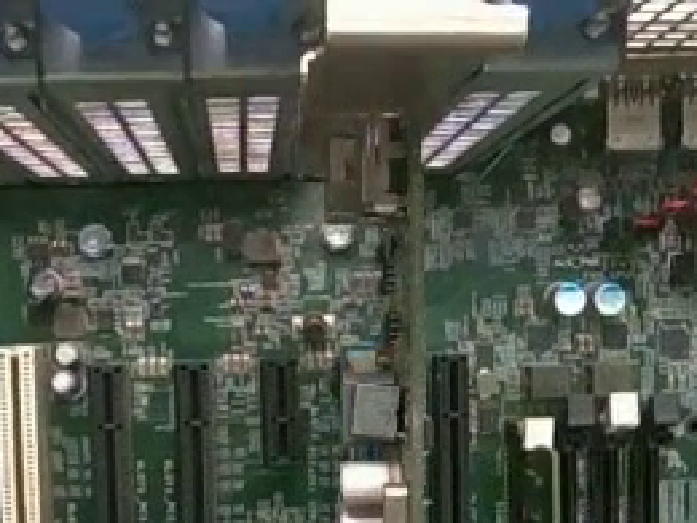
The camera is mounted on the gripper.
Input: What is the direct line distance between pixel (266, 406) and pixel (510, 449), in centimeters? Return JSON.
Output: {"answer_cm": 6.1}
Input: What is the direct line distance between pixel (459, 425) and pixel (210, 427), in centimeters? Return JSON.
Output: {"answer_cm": 6.0}
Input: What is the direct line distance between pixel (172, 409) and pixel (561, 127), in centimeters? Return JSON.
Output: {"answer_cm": 11.3}
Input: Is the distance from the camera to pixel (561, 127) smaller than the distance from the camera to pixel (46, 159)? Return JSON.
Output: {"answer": false}
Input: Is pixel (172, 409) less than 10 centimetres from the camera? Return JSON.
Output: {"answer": false}
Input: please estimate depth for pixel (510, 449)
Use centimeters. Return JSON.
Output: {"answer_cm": 25.7}
